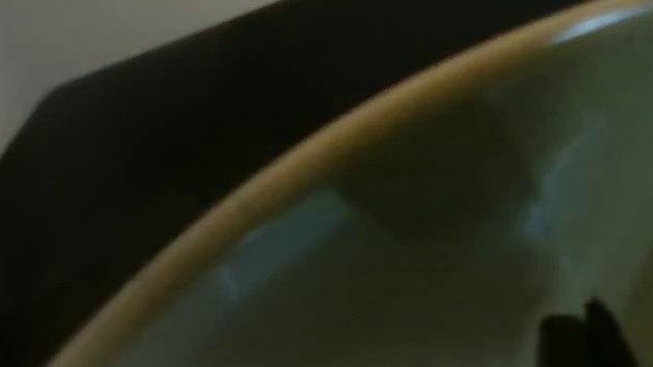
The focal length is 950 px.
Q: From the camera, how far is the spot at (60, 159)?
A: ~15.4 centimeters
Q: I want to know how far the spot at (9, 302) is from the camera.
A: ~16.3 centimeters
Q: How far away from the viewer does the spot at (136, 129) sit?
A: ~15.2 centimeters
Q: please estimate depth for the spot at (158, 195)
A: ~15.2 centimeters
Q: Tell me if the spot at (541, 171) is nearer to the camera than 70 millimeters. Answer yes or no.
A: no
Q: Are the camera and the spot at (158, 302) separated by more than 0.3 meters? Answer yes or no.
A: no
